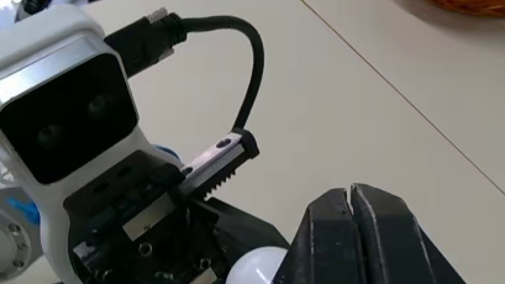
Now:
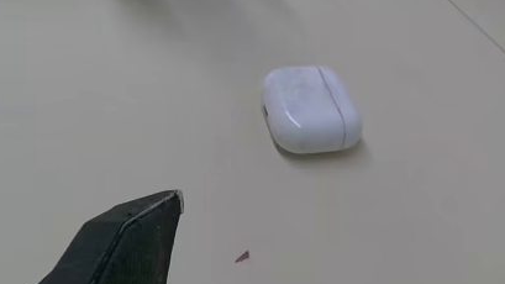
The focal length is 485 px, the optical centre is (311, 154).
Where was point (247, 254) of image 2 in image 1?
out of view
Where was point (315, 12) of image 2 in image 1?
hidden
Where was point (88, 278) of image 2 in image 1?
on the gripper
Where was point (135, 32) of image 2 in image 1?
out of view
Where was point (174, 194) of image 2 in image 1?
on the gripper
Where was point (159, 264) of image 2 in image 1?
on the gripper
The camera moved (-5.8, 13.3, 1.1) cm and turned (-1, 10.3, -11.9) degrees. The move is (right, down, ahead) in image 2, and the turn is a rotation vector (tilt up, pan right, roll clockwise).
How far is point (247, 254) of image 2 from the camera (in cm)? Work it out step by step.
Same point in image 1: out of view, so can't triangulate
Estimated depth ≈ 18.6 cm
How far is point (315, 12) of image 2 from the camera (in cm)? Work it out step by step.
Same point in image 1: hidden, so can't triangulate
Estimated depth ≈ 31.8 cm
